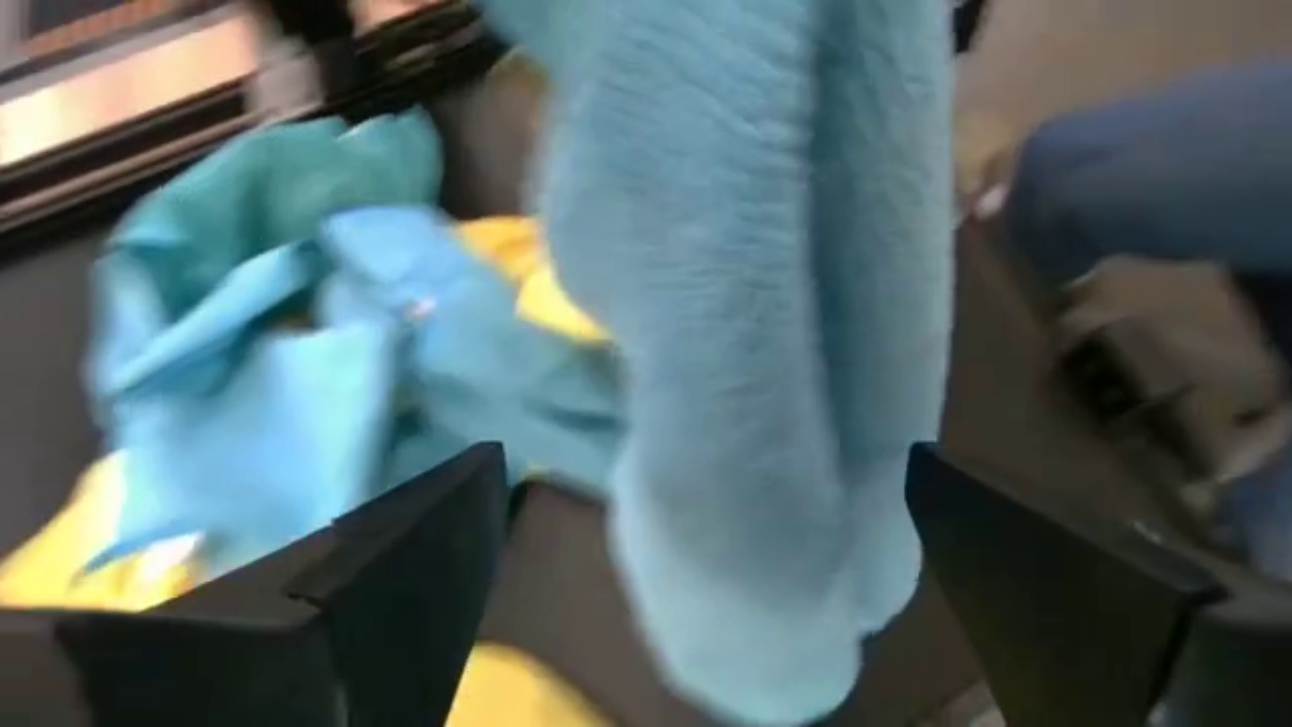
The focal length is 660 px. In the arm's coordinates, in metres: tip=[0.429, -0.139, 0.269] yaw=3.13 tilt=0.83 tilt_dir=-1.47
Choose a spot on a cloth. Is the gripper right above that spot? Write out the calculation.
Cloth: at (741, 200)
Spot straight below the gripper: (731, 636)
Error right in the image ≈ 0.008 m
Error up in the image ≈ 0.036 m
Image right, in the arm's axes = (cos(yaw), sin(yaw)) = (cos(3.13), sin(3.13)) = (-1.000, 0.012)
Image up, in the arm's axes = (-sin(yaw), cos(yaw)) = (-0.012, -1.000)
Move = error right · image right + error up · image up = 0.008 · (-1.000, 0.012) + 0.036 · (-0.012, -1.000) = (-0.008, -0.036) m
Goal = tip + move = (0.429, -0.139) + (-0.008, -0.036) = (0.421, -0.175) m
Length of the move = √((-0.008)² + (-0.036)²) = 0.037 m
Lined up (within 0.02 m)? 0.037 ≥ 0.02, so no
